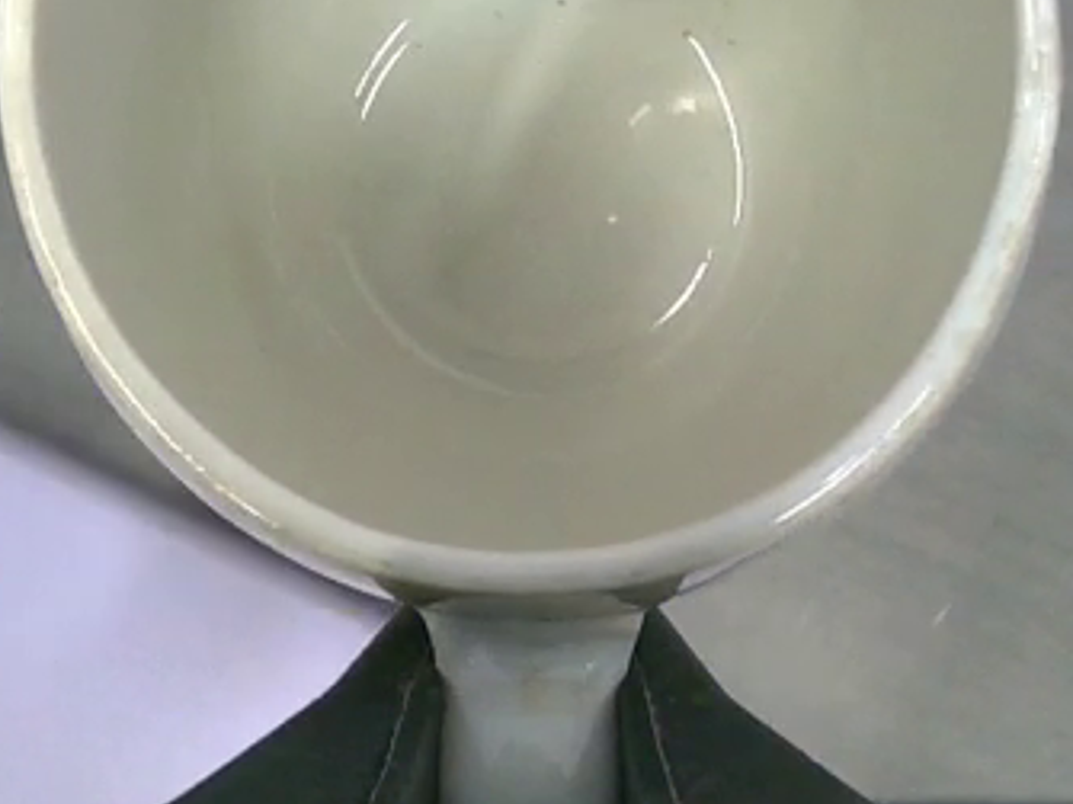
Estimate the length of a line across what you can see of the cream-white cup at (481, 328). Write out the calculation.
Real size ≈ 7.3 cm
Endpoints: (68, 328), (994, 328)
Size in the image = 994 - 68 = 926 px
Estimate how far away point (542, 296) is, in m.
0.159
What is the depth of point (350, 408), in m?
0.138
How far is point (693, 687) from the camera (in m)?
0.111
